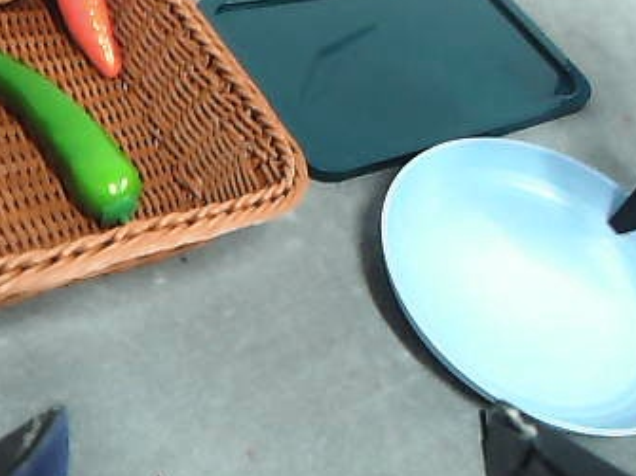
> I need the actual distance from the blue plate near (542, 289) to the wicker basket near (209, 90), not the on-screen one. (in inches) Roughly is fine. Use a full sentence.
As the crow flies, the blue plate near (542, 289) to the wicker basket near (209, 90) is 9in.
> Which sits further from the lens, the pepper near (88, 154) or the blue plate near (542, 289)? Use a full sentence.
For the blue plate near (542, 289) versus the pepper near (88, 154), the deeper object is the blue plate.
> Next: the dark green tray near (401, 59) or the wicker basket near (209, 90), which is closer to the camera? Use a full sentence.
For the dark green tray near (401, 59) versus the wicker basket near (209, 90), closer to the camera is the wicker basket.
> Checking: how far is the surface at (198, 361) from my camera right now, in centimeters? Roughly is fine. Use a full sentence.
The camera is separated from the surface at (198, 361) by 41cm.
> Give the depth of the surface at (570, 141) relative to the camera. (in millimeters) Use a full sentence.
From the lens, the surface at (570, 141) is about 616mm away.
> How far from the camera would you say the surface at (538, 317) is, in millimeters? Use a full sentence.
The surface at (538, 317) sits 491mm from the camera.
